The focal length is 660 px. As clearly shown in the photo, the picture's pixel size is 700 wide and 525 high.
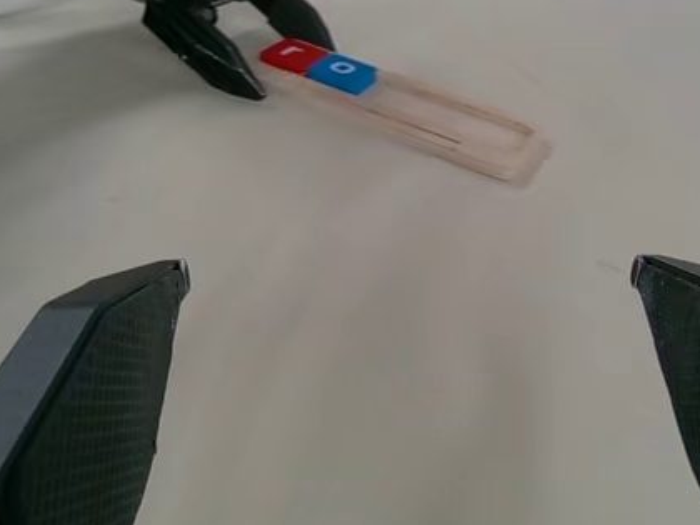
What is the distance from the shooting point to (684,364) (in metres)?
0.088

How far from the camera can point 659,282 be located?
0.313 feet

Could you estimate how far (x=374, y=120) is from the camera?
1.211 feet

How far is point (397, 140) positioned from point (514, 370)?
16.7 centimetres

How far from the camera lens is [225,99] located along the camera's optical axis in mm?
372

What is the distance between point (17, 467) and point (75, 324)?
1.8 centimetres

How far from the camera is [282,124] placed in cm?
35.8

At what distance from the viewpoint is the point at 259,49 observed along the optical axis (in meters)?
0.414

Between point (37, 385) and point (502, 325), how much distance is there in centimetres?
20.8

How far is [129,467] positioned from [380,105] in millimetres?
328

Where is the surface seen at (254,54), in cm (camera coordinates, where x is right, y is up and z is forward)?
(-5.9, 12.9, 40.6)

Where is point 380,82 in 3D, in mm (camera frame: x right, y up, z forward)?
(20, 112, 404)

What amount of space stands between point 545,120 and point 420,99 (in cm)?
7.8

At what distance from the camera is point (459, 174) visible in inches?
13.39

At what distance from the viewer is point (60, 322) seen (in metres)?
0.073

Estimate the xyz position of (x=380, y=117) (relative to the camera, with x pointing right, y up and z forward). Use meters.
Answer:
(0.018, 0.083, 0.373)

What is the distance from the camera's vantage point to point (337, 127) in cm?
36.4
